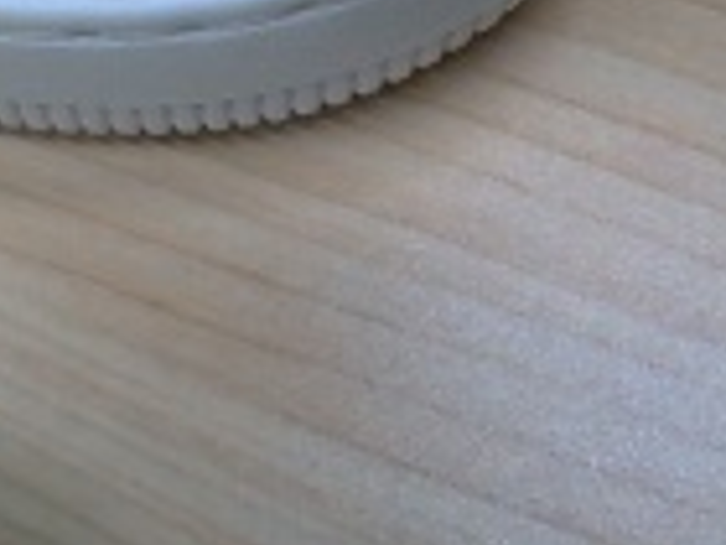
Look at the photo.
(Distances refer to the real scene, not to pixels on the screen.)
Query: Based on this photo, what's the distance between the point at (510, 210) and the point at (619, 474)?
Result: Close to 30 millimeters.
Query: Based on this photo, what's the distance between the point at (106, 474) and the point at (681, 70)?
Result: Close to 76 millimeters.
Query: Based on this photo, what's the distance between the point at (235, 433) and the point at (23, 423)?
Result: Close to 20 millimeters.
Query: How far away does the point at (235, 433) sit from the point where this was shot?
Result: The point at (235, 433) sits about 105 millimeters away.
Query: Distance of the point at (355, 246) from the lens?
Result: 115 millimeters, roughly.
